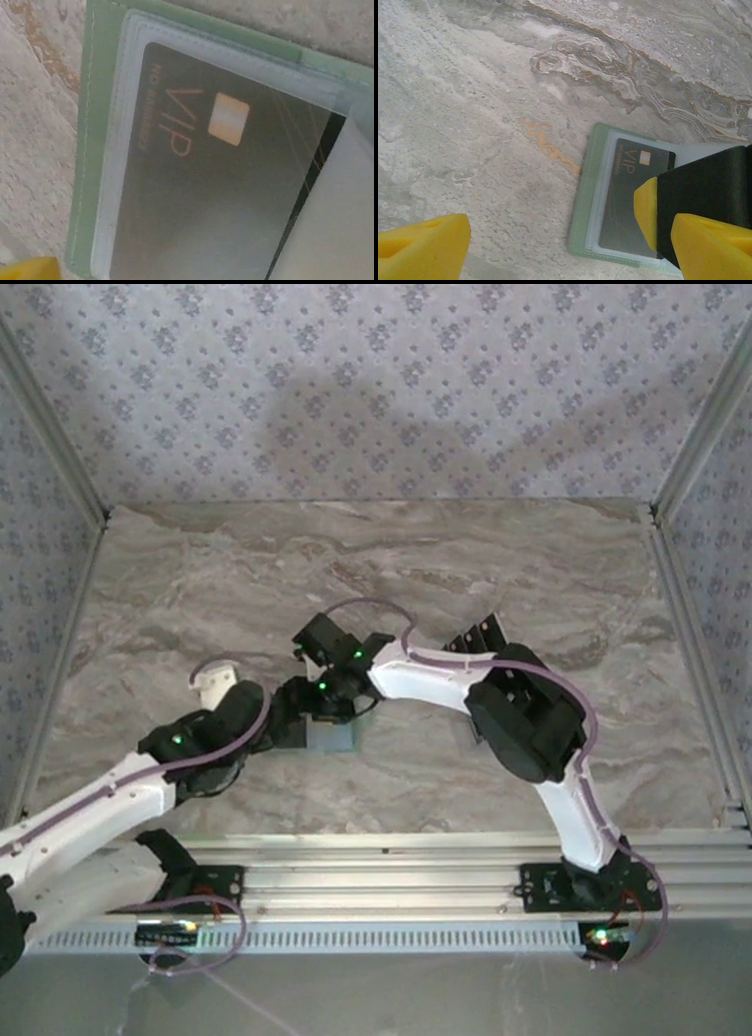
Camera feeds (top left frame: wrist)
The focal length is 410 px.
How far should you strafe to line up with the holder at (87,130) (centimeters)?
3.2 cm to the left

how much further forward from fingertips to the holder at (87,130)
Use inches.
2.1 in

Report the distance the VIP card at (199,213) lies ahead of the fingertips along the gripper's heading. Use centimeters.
2.5 cm

